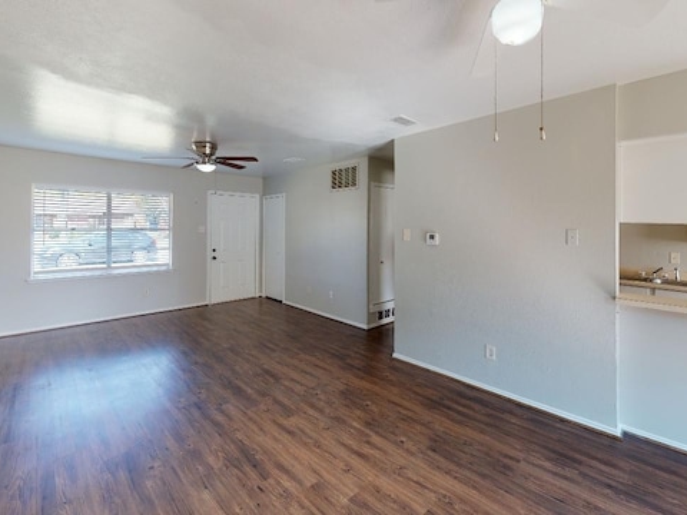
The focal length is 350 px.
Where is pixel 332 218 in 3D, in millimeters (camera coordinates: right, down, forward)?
(-149, -630, 5656)

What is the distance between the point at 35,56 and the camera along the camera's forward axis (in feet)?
7.33

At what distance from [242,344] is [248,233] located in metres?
3.13

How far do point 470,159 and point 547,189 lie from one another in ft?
2.51

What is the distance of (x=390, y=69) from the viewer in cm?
225

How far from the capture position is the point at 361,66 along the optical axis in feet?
7.33

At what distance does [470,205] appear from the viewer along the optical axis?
3244 millimetres

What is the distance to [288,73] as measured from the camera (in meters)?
2.38

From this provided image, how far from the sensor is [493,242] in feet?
10.1

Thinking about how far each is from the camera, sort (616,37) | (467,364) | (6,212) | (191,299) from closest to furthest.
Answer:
(616,37) < (467,364) < (6,212) < (191,299)

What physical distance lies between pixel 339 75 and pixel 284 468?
2549mm

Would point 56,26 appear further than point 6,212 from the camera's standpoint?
No

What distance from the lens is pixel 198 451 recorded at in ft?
7.82

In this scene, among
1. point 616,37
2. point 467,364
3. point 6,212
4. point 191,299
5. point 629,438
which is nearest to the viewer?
point 616,37

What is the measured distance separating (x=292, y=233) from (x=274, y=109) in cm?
356

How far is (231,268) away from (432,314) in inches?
180

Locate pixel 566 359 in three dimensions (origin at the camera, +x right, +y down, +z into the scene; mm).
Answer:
(1747, 799, 2655)

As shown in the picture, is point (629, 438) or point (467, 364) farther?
point (467, 364)

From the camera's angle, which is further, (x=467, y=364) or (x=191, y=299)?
(x=191, y=299)

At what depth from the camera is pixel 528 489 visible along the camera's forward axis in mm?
1947

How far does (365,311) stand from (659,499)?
363 centimetres

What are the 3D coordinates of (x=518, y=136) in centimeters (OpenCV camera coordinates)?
(147, -101, 286)

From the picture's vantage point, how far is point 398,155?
3.88 metres
